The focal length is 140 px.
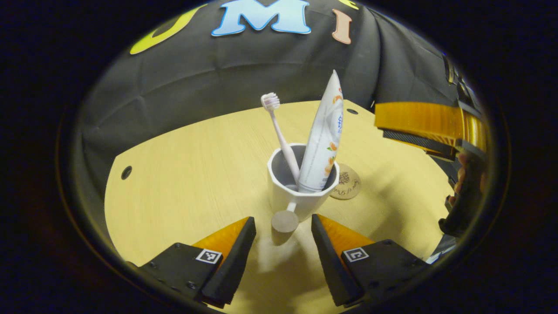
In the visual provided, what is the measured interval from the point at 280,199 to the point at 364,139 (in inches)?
15.29

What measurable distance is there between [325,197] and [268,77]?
0.517m

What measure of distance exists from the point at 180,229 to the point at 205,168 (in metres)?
0.151

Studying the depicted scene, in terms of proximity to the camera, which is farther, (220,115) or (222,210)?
(220,115)

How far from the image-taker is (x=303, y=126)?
0.408 meters

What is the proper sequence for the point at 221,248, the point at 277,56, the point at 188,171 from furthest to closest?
1. the point at 277,56
2. the point at 188,171
3. the point at 221,248

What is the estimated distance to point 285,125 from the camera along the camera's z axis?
408 millimetres

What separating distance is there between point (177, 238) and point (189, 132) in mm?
337

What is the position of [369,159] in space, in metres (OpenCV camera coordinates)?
(0.248, -0.002, 0.322)

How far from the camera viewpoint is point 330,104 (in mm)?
116

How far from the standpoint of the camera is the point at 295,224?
98mm

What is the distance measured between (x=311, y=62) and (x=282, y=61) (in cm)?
15.0

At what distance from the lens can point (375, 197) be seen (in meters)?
0.236

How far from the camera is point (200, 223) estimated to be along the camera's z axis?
0.178 metres

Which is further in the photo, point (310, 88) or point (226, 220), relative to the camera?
point (310, 88)

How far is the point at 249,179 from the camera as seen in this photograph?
0.257 m

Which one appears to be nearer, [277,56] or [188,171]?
[188,171]

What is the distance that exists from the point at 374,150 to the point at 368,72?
2.183 feet

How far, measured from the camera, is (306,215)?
16.5 cm

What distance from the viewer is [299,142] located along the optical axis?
351 millimetres

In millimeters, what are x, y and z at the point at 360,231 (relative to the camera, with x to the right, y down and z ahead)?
(144, 142, 184)

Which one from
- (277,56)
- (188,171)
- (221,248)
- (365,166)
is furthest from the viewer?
(277,56)

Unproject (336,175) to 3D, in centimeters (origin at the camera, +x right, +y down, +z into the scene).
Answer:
(6.3, 2.0, 14.3)
